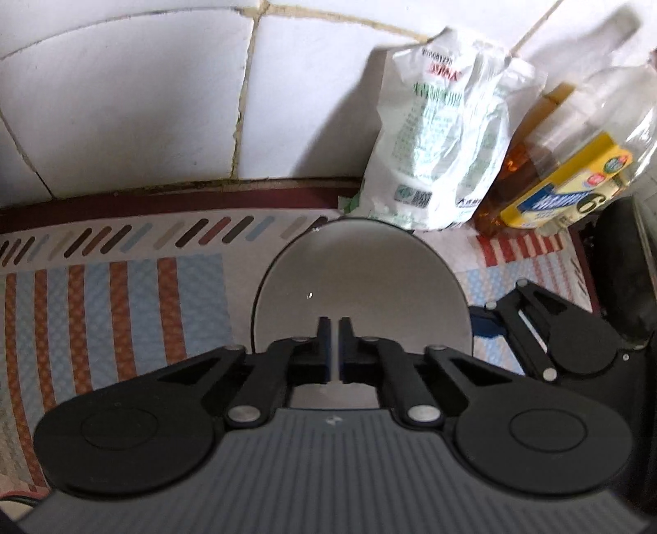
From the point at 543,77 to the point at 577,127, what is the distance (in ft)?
0.170

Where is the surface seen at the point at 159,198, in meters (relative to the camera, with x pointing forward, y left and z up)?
(0.187, 0.119, 0.038)

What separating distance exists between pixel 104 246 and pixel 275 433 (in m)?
0.180

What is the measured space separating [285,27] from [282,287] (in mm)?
120

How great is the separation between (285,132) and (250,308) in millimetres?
112

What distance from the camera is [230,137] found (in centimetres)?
17.4

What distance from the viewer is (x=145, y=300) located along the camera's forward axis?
161 millimetres

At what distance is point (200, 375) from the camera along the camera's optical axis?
0.253 ft

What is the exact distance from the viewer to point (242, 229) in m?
0.199

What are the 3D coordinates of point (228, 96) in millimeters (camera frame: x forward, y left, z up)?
(143, 55, 84)

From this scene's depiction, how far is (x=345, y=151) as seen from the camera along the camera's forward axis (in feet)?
0.701

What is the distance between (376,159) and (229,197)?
0.341 ft

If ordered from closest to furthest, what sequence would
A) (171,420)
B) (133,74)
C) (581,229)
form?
(171,420) → (133,74) → (581,229)

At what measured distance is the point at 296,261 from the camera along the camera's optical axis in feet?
0.459

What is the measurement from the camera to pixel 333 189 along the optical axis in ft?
0.777

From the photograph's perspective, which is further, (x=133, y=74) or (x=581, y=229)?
(x=581, y=229)

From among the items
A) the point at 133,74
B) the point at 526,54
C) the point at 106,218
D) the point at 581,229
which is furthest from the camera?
the point at 581,229

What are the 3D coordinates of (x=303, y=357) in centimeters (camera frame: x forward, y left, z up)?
(9.6, 0.9, -3.4)

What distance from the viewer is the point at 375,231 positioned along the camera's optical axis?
0.516ft

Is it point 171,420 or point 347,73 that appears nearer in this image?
point 171,420

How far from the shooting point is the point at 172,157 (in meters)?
0.173

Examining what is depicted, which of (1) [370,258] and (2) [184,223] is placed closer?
(1) [370,258]

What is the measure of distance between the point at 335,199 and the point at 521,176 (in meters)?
0.161
